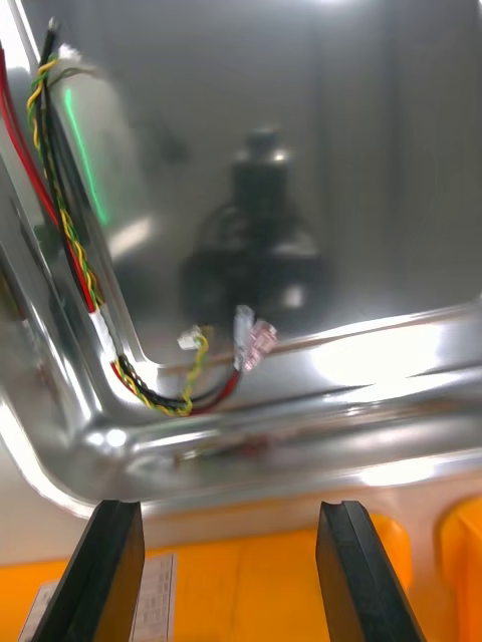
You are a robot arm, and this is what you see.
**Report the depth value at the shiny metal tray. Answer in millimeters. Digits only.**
155

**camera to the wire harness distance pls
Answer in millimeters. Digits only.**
149

